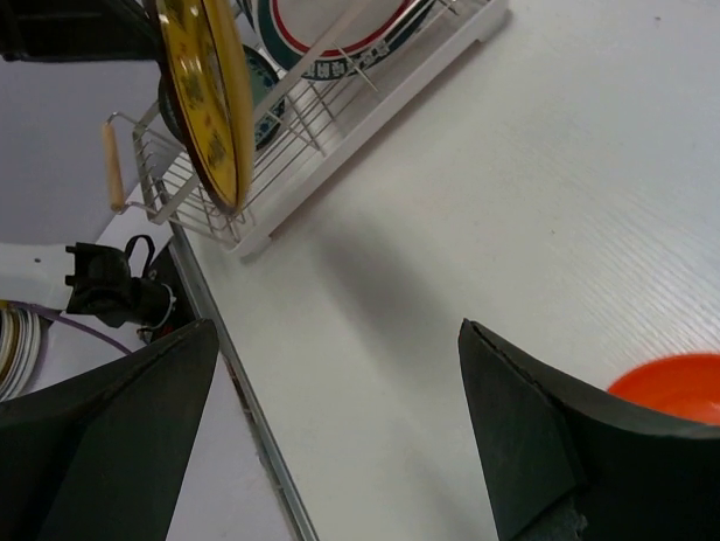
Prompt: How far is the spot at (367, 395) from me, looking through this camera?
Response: 17.1 in

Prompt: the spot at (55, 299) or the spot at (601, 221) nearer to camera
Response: The spot at (601, 221)

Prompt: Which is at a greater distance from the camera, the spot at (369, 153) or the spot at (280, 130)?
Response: The spot at (280, 130)

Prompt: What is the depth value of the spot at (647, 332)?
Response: 12.7 in

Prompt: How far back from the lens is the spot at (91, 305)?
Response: 21.3 in

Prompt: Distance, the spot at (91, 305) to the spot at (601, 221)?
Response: 21.6 in

